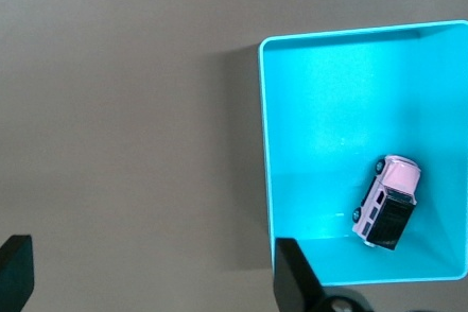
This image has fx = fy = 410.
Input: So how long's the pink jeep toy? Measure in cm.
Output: 12.6 cm
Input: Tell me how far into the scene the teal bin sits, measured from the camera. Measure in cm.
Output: 57.7 cm
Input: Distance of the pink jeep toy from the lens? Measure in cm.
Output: 54.4 cm
